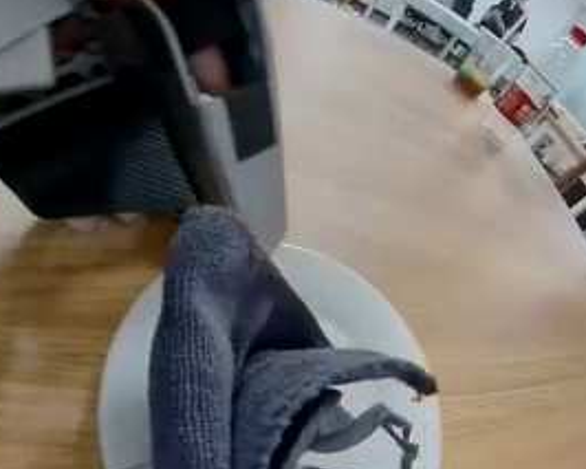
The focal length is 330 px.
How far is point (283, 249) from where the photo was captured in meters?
0.163

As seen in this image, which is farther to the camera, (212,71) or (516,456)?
(516,456)

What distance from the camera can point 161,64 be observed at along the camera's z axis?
88 millimetres

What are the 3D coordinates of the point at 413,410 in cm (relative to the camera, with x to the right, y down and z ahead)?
(6.3, 8.5, 15.2)

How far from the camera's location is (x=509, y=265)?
29.9 cm

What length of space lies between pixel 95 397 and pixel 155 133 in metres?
0.105

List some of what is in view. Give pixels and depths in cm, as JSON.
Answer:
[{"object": "dark blue cloth", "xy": [221, 379], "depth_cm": 7.6}]

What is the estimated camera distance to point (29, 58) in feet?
0.210

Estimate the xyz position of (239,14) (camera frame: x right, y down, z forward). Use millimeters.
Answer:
(-14, -67, 95)

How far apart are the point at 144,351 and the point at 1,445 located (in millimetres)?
64

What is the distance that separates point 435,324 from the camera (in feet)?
0.664

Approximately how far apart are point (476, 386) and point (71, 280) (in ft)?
0.768

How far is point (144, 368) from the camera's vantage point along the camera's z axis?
107 millimetres

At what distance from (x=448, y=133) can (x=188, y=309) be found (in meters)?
0.437

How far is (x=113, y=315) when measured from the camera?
11.8 centimetres

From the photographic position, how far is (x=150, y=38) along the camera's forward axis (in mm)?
84

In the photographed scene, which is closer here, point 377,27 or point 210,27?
point 210,27

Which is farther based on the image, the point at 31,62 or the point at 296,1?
the point at 296,1
